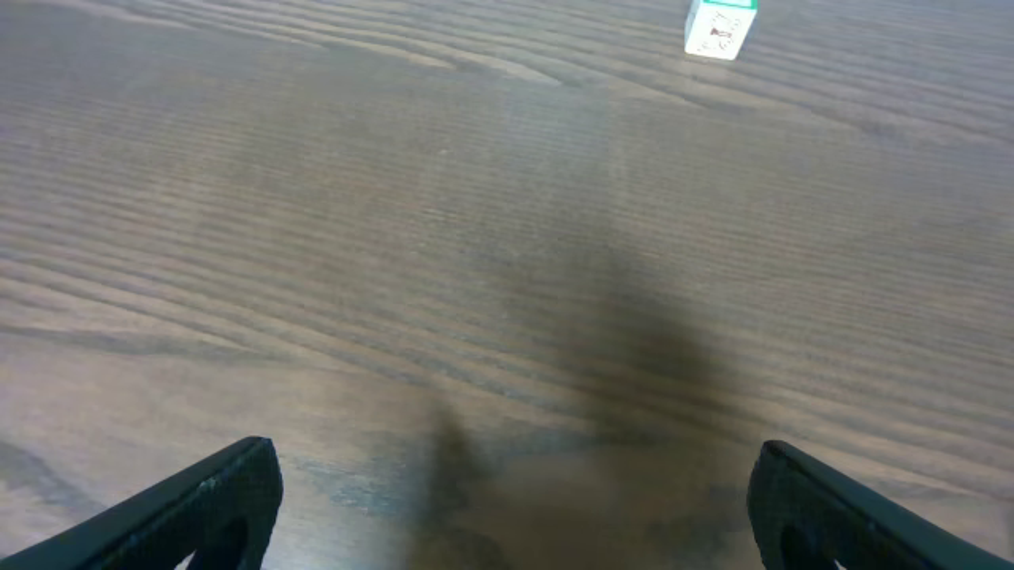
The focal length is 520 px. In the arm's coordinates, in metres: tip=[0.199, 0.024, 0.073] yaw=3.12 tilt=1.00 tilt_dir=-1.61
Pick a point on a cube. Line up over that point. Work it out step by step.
Cube: pixel (713, 29)
Where the gripper would land: (498, 524)
Gap right in the picture ≈ 0.115 m
Gap up in the picture ≈ 0.250 m
Picture right, in the arm's axes = (cos(yaw), sin(yaw)) = (cos(3.12), sin(3.12)) = (-1.000, 0.022)
Picture up, in the arm's axes = (-sin(yaw), cos(yaw)) = (-0.022, -1.000)
Move = gap right × picture right + gap up × picture up = 0.115 × (-1.000, 0.022) + 0.250 × (-0.022, -1.000) = (-0.121, -0.247) m
Target = tip + move = (0.199, 0.024) + (-0.121, -0.247) = (0.078, -0.223) m
Distance to move = √((-0.121)² + (-0.247)²) = 0.275 m
Lined up before moving (within 0.02 m)? 0.275 ≥ 0.02, so no
